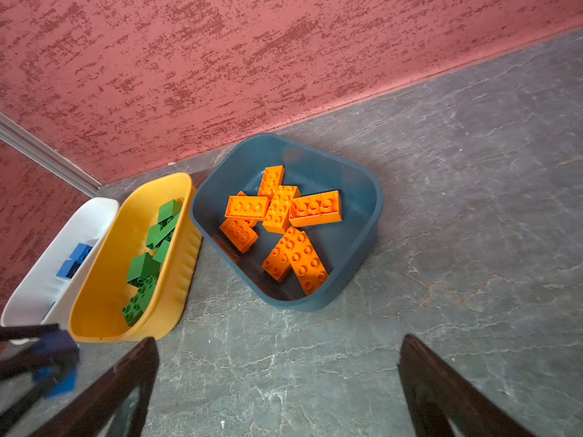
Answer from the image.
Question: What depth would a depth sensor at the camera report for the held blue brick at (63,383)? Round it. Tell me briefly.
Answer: Maybe 19 cm.

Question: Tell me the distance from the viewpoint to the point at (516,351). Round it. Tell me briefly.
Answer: 20 cm or so.

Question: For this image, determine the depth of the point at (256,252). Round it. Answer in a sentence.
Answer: The point at (256,252) sits about 34 cm away.

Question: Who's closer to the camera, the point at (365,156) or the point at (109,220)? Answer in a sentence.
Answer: The point at (365,156) is closest.

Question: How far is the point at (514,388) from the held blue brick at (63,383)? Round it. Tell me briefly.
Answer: Straight line: 35 cm.

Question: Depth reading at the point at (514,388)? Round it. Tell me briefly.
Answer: Somewhere near 20 cm.

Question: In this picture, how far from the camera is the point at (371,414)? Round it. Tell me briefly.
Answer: Roughly 22 cm from the viewpoint.

